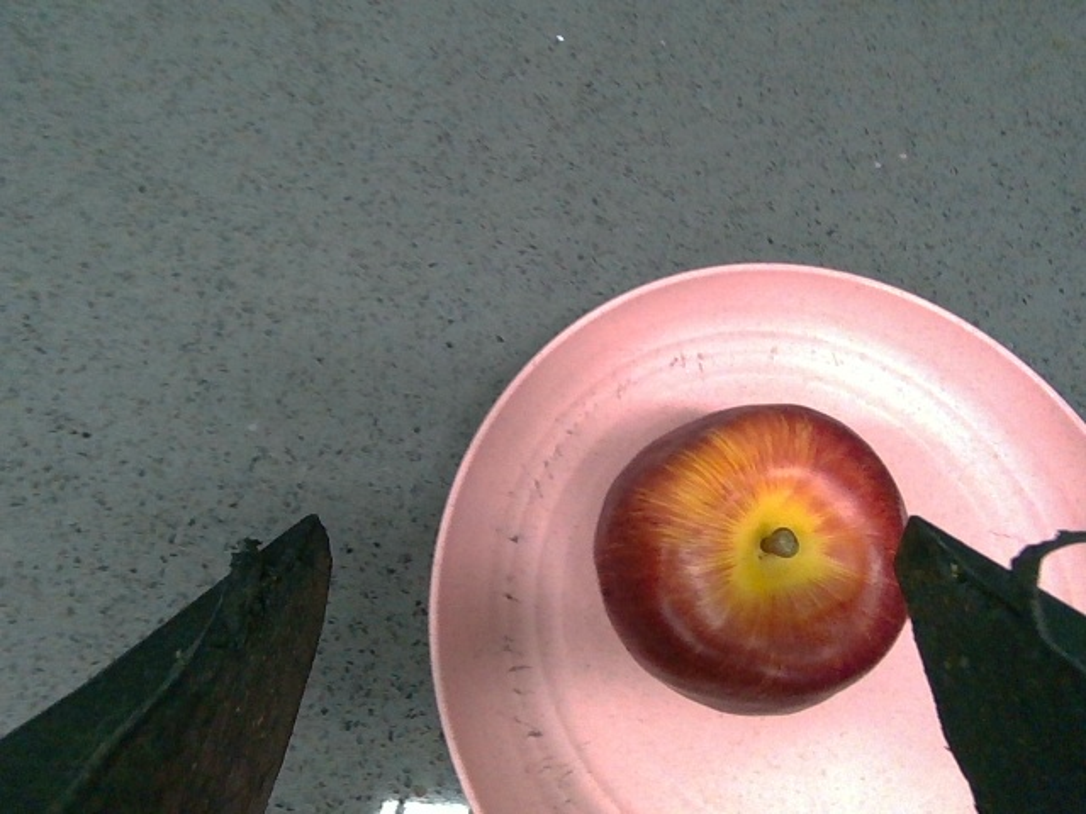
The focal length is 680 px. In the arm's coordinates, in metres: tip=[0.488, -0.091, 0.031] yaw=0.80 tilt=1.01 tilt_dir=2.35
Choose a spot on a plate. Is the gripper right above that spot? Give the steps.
Plate: at (555, 724)
Going straight down, the gripper lands at: (551, 656)
Gap right in the image: about 0.002 m
Gap up in the image: about -0.019 m
Image right, in the arm's axes = (cos(yaw), sin(yaw)) = (cos(0.80), sin(0.80)) = (0.697, 0.717)
Image up, in the arm's axes = (-sin(yaw), cos(yaw)) = (-0.717, 0.697)
Move = gap right * image right + gap up * image up = 0.002 * (0.697, 0.717) + (-0.019) * (-0.717, 0.697) = (0.015, -0.012) m
Goal = tip + move = (0.488, -0.091) + (0.015, -0.012) = (0.503, -0.103) m
Length of the move = sqrt(0.015^2 + (-0.012)^2) = 0.019 m
Lined up (within 0.02 m)? 0.019 < 0.02, so yes
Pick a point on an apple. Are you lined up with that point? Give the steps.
Apple: at (749, 533)
Going straight down, the gripper lands at: (551, 656)
Gap right in the image: about 0.041 m
Gap up in the image: about 0.019 m
Image right, in the arm's axes = (cos(yaw), sin(yaw)) = (cos(0.80), sin(0.80)) = (0.697, 0.717)
Image up, in the arm's axes = (-sin(yaw), cos(yaw)) = (-0.717, 0.697)
Move = gap right * image right + gap up * image up = 0.041 * (0.697, 0.717) + 0.019 * (-0.717, 0.697) = (0.015, 0.043) m
Goal = tip + move = (0.488, -0.091) + (0.015, 0.043) = (0.503, -0.048) m
Length of the move = sqrt(0.015^2 + 0.043^2) = 0.046 m
Lined up (within 0.02 m)? 0.046 >= 0.02, so no
